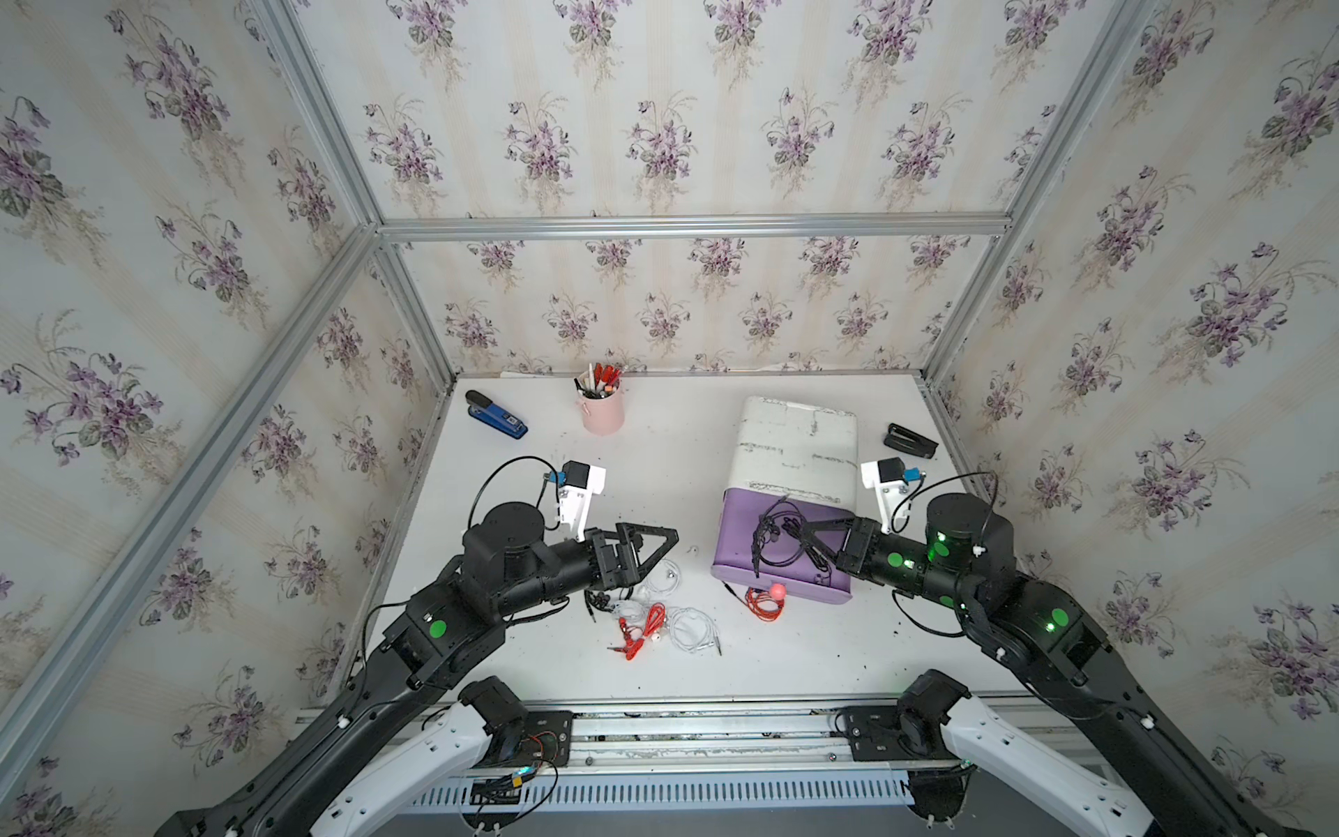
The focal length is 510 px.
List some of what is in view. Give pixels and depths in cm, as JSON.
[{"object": "black wired earphones coiled", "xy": [818, 566], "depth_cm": 77.0}, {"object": "red scissors in cup", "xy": [602, 375], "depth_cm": 108.1}, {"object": "black stapler", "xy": [897, 436], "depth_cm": 109.3}, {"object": "pink pen cup", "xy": [600, 415], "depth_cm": 105.6}, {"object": "blue stapler", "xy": [492, 416], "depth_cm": 110.9}, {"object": "aluminium front rail", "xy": [611, 740], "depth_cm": 76.1}]
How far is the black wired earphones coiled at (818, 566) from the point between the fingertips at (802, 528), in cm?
15.2
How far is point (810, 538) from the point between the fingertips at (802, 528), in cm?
2.0
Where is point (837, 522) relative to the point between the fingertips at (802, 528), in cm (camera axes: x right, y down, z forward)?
3.2, -1.5, -3.8
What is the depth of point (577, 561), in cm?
55.0
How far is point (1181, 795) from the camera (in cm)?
40.3
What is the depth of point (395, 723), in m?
0.45
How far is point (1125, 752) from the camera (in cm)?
42.7
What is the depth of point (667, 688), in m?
0.80
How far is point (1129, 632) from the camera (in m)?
0.76
